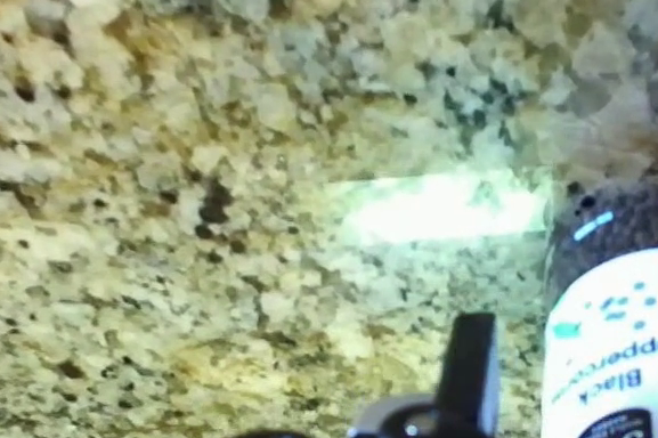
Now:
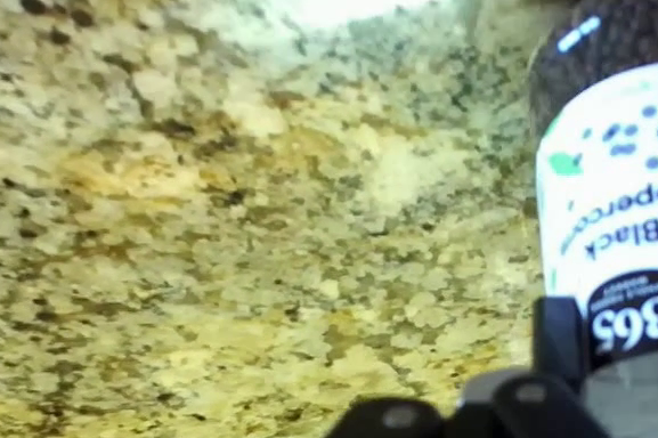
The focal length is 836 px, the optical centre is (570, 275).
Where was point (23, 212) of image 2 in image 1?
[128, 386]
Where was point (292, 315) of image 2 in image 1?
out of view
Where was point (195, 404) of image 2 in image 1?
out of view
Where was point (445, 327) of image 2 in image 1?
out of view
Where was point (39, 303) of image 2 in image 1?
out of view
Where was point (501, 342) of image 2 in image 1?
out of view
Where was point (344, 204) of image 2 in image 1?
hidden
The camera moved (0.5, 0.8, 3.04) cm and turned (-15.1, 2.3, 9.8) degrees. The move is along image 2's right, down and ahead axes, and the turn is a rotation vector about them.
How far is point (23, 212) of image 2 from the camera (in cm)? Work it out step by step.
Same point in image 1: (128, 386)
Lens distortion: small
Without the rotation = (128, 386) rotated by (15.1, -2.3, -9.8) degrees = (97, 243)
Disparity in x = 97 − 23 = 74 px
Pixels from centre = 97 − 570 = -473 px
Depth = (focal length × move right − pixels from centre × move ahead) / disparity = (836 × 0.5 − (-473) × 3.04) / 74 = (418 − (-1437.92)) / 74 = 1855.92 / 74 = 25.1 cm
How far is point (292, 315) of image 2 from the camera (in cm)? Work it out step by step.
Same point in image 1: out of view, so can't triangulate
Depth by eye ≈ 32.2 cm
